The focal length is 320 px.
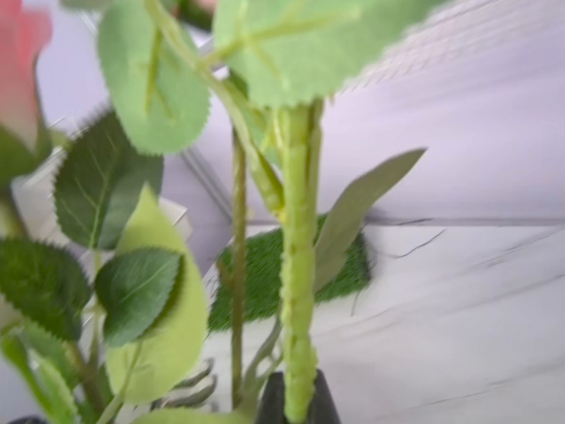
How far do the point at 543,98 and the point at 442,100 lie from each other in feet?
0.37

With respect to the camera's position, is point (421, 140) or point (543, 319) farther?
point (421, 140)

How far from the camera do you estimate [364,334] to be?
1.545 ft

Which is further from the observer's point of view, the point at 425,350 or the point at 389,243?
the point at 389,243

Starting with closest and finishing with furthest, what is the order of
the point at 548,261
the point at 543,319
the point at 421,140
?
the point at 543,319
the point at 548,261
the point at 421,140

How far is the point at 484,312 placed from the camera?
404 millimetres

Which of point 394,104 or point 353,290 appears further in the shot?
point 353,290

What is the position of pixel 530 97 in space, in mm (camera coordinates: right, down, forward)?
(303, -131, 379)

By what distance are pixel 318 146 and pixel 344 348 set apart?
1.530 feet

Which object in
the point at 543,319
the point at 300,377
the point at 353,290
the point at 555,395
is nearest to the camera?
the point at 300,377

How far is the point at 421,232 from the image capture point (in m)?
0.55

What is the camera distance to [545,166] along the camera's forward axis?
41.9 cm

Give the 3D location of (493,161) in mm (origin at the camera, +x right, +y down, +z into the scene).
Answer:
(306, -67, 452)

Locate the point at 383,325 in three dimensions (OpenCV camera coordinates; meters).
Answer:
(0.149, 0.154, 0.467)

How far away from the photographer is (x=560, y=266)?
0.39 metres

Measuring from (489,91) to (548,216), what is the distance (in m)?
0.20

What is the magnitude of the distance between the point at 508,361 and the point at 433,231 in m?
0.23

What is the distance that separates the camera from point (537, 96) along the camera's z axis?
1.228ft

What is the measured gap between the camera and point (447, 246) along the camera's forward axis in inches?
19.82

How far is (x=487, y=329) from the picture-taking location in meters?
0.39

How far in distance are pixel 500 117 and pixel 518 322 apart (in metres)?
0.24

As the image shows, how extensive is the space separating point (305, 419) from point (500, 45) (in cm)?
44.1

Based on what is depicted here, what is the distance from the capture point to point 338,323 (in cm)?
50.9
